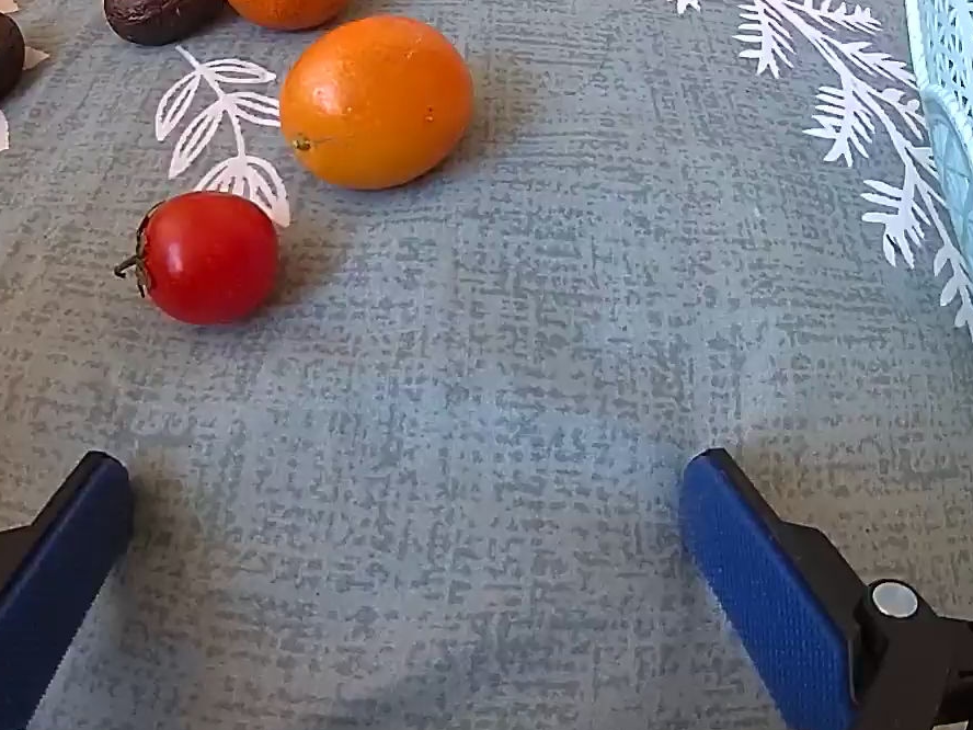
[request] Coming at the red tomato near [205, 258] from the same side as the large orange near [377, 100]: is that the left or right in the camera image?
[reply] Right.
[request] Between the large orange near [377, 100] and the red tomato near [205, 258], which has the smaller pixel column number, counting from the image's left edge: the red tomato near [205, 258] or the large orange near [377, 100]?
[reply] The red tomato.
